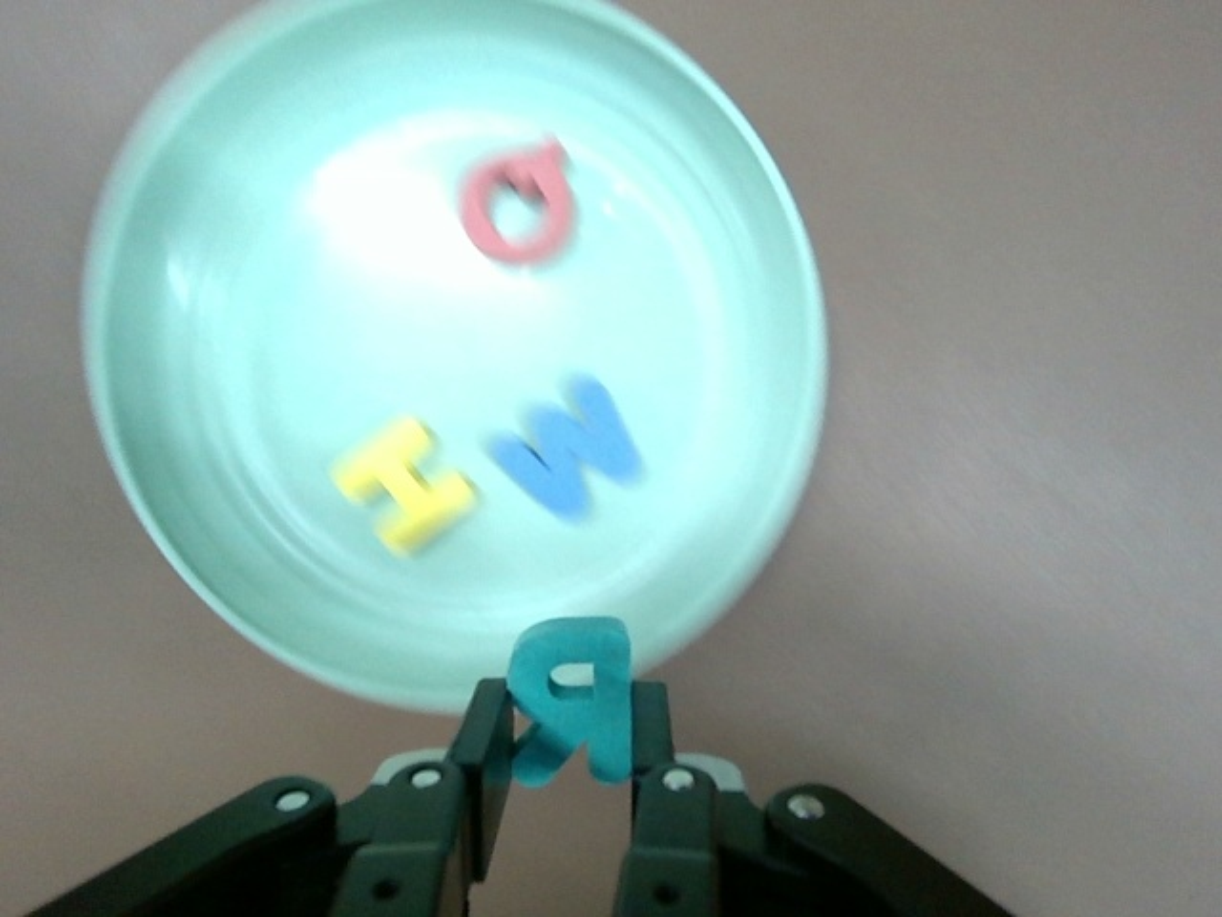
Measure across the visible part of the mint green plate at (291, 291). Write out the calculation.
Actual span ~ 19.8 cm
Edges: (86, 355), (825, 355)
Apparent span = 825 - 86 = 739 px
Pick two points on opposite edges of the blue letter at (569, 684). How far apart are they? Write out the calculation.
Actual span ~ 2.7 cm
Edges: (567, 619), (573, 752)
Apparent span = sqrt((573 - 567)**2 + (752 - 619)**2) = 133 px
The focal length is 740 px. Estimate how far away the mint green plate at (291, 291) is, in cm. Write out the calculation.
Depth = focal length * actual span / apparent span = 740 * 19.8 / 739 = 19.8 cm
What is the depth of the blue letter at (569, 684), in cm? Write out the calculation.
Depth = focal length * actual span / apparent span = 740 * 2.7 / 133 = 15.0 cm
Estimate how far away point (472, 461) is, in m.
0.225
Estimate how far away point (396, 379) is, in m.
0.222
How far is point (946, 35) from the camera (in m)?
0.221
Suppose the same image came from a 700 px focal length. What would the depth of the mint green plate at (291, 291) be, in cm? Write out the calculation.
Depth = focal length * actual span / apparent span = 700 * 19.8 / 739 = 18.8 cm
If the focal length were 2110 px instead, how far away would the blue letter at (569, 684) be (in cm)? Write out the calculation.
Depth = focal length * actual span / apparent span = 2110 * 2.7 / 133 = 42.8 cm
